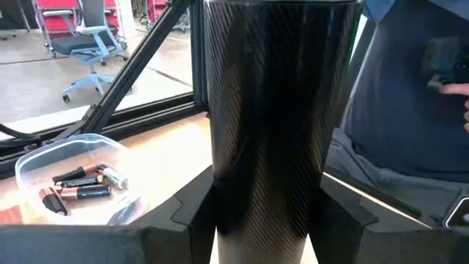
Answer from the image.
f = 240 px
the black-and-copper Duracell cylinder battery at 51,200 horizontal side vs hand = left
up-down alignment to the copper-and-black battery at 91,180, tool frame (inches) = down: 3.5
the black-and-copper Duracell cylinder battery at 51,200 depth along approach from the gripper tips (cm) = 10.6
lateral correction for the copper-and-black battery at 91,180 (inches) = left: 7.0
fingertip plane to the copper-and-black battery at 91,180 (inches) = 5.5
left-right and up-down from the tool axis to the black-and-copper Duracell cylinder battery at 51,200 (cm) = left: 20.0, down: 9.1
